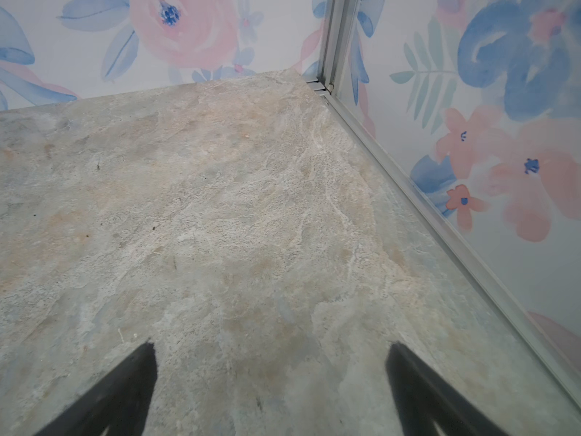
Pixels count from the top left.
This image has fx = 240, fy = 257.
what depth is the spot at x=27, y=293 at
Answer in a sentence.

The spot at x=27, y=293 has a depth from the camera of 18.1cm.

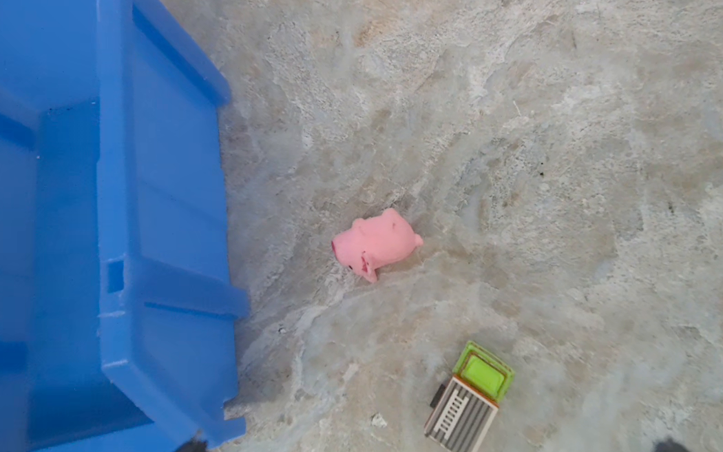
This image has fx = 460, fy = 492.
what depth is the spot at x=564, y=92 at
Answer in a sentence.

The spot at x=564, y=92 has a depth from the camera of 27.9cm.

